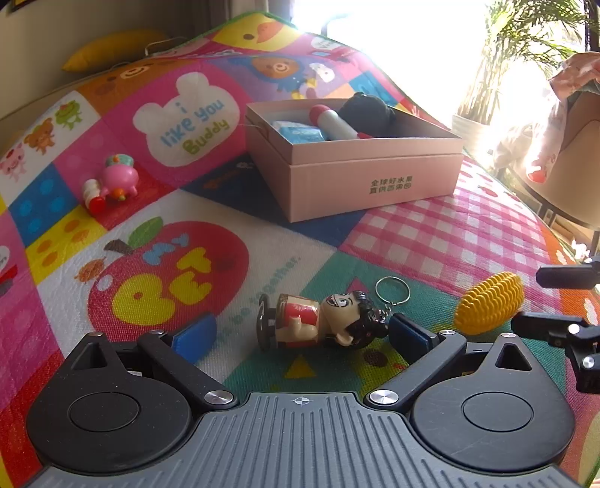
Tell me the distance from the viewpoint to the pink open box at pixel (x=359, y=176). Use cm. About 22.9 cm.
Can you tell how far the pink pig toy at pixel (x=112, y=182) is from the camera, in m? About 0.261 m.
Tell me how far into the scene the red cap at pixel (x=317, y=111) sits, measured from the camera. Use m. About 0.338 m.
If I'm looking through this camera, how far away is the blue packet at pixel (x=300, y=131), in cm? About 29.5 cm.
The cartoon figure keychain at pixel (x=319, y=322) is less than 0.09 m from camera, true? No.
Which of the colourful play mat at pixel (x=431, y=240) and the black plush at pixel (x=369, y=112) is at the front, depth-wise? The colourful play mat.
